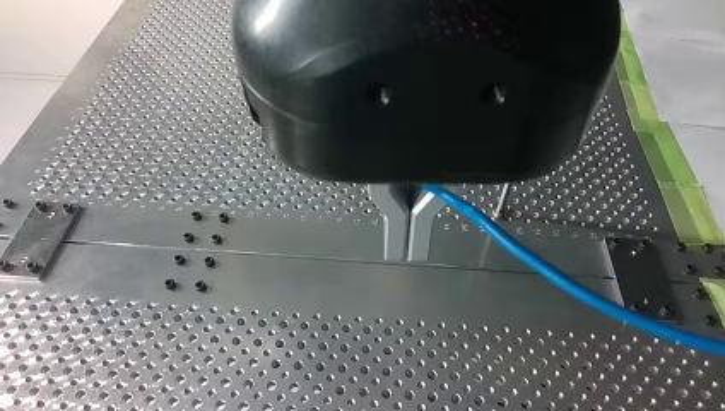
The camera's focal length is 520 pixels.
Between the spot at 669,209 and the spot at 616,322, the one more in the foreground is the spot at 616,322.
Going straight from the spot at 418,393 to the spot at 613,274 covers 24.4 centimeters.
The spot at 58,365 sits 46.0 centimeters from the camera.
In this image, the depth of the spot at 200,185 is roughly 60.8 centimeters.
